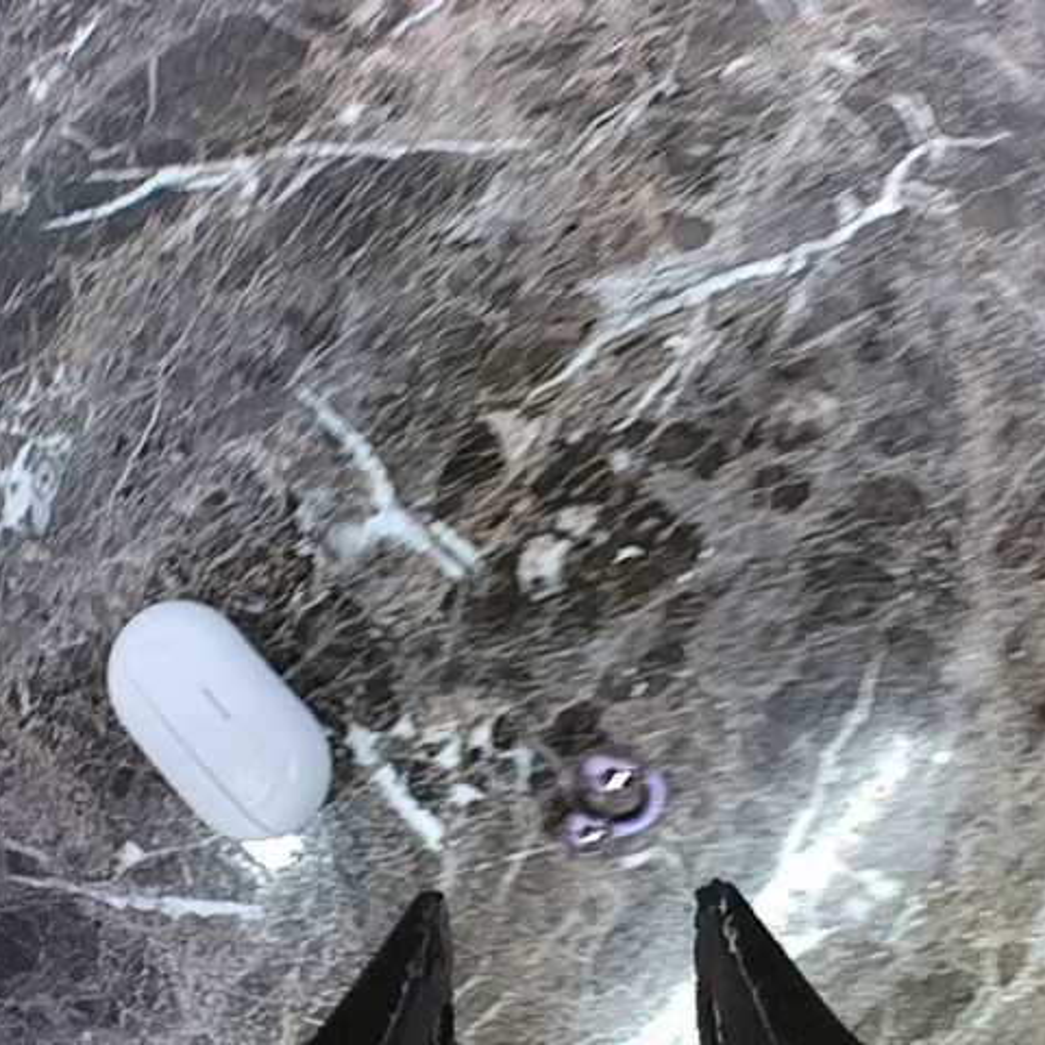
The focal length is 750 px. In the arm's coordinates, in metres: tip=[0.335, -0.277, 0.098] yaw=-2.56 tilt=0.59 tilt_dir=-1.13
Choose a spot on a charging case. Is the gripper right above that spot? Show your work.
Charging case: pixel (227, 734)
Where the gripper would land: (543, 794)
Error right in the picture: about -0.075 m
Error up in the picture: about 0.017 m
Picture right, in the arm's axes = (cos(yaw), sin(yaw)) = (cos(-2.56), sin(-2.56)) = (-0.836, -0.549)
Picture up, in the arm's axes = (-sin(yaw), cos(yaw)) = (0.549, -0.836)
Move = error right * picture right + error up * picture up = -0.075 * (-0.836, -0.549) + 0.017 * (0.549, -0.836) = (0.072, 0.027) m
New position = tip + move = (0.335, -0.277) + (0.072, 0.027) = (0.407, -0.250) m
Distance to move = sqrt(0.072^2 + 0.027^2) = 0.077 m
Lined up (within 0.02 m)? 0.077 >= 0.02, so no
